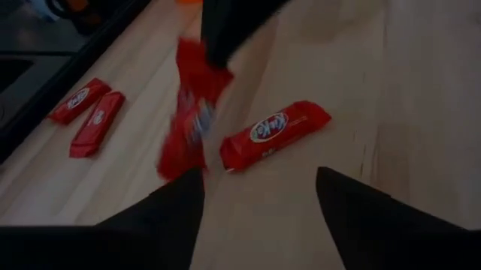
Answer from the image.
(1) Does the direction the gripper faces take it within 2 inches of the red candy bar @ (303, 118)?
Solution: yes
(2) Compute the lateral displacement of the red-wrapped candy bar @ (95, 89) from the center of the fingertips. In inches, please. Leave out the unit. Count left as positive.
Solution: +7.7
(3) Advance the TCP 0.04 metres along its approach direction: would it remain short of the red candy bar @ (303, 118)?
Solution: yes
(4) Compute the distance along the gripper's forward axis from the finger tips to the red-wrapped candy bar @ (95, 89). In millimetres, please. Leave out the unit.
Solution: 211
